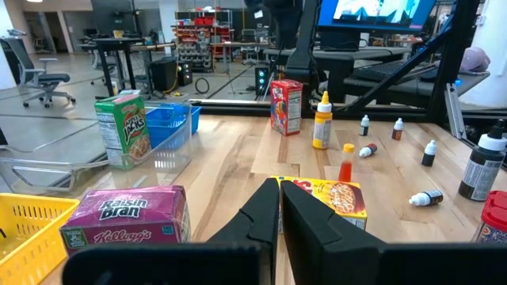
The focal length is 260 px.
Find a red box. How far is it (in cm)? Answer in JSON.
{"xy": [286, 88], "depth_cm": 60.0}
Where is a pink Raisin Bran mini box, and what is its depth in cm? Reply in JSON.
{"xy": [132, 216], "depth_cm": 17.6}
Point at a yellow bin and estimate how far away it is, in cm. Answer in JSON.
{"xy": [34, 214], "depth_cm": 32.9}
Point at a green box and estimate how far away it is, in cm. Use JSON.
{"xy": [120, 111], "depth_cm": 44.4}
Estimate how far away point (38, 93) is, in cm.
339.4
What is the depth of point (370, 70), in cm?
91.3
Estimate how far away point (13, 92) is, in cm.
336.5
